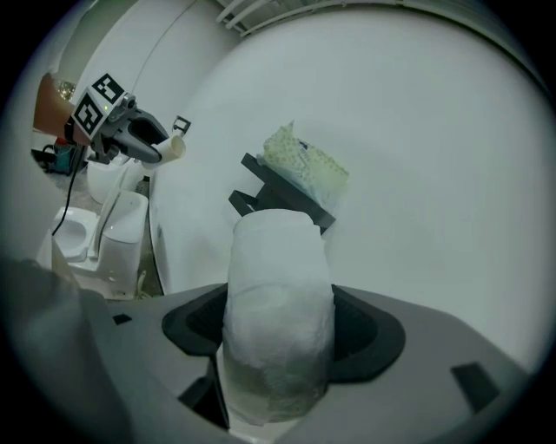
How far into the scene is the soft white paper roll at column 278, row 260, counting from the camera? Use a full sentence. The soft white paper roll at column 278, row 260 sits 6.8 cm from the camera.
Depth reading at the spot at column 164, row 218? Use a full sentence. The camera is separated from the spot at column 164, row 218 by 68.5 cm.
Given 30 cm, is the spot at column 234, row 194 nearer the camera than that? yes
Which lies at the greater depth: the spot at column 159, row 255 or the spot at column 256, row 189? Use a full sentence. As for the spot at column 159, row 255 and the spot at column 256, row 189, the farther away is the spot at column 159, row 255.
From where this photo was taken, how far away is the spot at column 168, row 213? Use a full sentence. In camera coordinates, the spot at column 168, row 213 has a depth of 65.3 cm.
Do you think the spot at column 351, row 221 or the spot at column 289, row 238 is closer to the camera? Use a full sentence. For the spot at column 351, row 221 versus the spot at column 289, row 238, closer to the camera is the spot at column 289, row 238.
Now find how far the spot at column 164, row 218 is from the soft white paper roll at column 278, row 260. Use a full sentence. Going straight from the soft white paper roll at column 278, row 260 to the spot at column 164, row 218 covers 96.5 cm.
